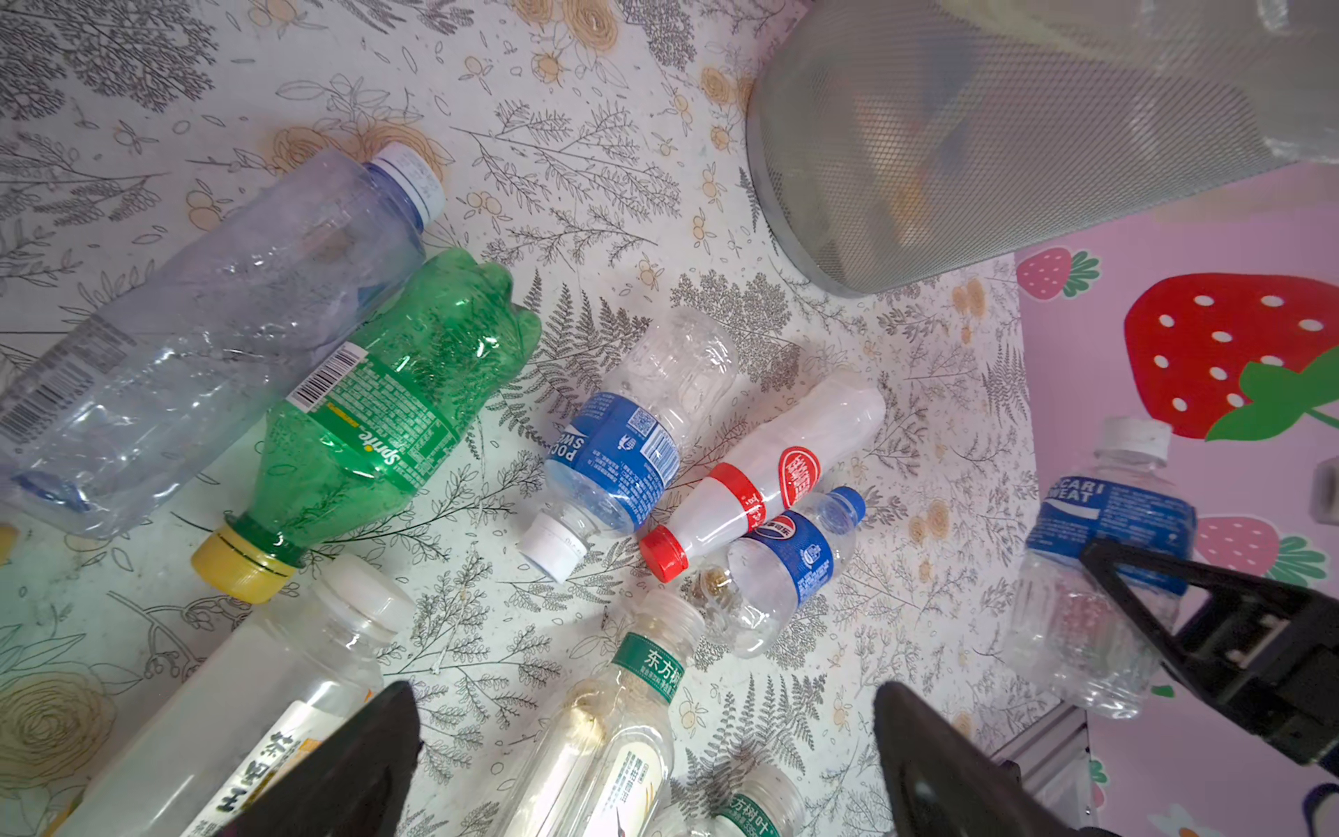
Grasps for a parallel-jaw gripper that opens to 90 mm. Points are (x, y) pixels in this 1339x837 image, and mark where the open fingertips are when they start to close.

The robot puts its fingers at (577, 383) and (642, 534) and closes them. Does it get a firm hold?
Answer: Yes

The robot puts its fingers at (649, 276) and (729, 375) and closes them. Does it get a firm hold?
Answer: No

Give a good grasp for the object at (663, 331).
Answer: [[593, 361], [674, 482]]

